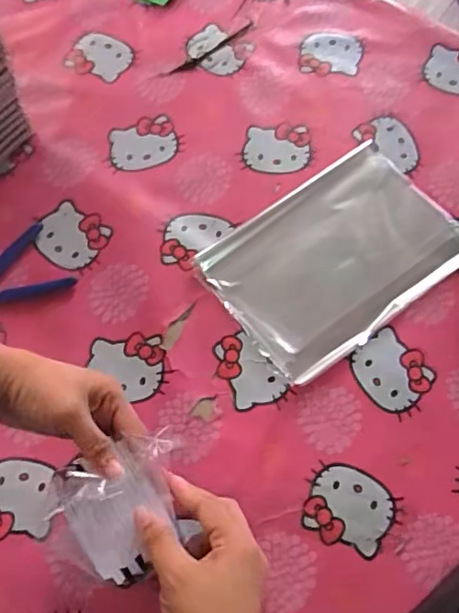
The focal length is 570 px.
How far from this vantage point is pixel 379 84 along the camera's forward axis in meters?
0.720

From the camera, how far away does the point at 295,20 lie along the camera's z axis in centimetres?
76.0

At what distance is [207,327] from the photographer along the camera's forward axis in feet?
1.947

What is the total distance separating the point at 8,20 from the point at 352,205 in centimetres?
50.5

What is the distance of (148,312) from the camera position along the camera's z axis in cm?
59.7

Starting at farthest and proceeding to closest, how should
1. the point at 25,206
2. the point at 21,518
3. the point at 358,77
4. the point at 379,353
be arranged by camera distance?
the point at 358,77, the point at 25,206, the point at 379,353, the point at 21,518

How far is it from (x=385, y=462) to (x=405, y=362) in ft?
0.345

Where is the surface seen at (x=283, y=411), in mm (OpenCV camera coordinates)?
(53, 104, 564)

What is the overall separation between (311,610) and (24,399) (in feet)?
1.017

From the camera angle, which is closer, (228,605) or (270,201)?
(228,605)

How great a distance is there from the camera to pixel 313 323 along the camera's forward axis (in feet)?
1.961

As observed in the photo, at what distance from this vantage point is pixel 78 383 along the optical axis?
40.7 centimetres

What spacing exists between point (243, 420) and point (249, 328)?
97mm

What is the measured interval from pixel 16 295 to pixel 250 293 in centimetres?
25.0

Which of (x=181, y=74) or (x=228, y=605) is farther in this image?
(x=181, y=74)

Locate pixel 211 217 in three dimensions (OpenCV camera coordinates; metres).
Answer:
(-0.020, -0.100, 0.649)

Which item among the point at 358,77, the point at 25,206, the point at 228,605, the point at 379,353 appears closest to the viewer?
the point at 228,605

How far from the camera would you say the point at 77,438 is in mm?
391

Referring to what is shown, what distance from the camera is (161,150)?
682 millimetres

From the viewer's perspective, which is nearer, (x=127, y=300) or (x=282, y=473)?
(x=282, y=473)

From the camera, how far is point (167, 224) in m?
0.638

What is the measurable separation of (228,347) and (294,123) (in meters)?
0.296

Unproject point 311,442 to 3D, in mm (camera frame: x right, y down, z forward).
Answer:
(80, 133, 555)
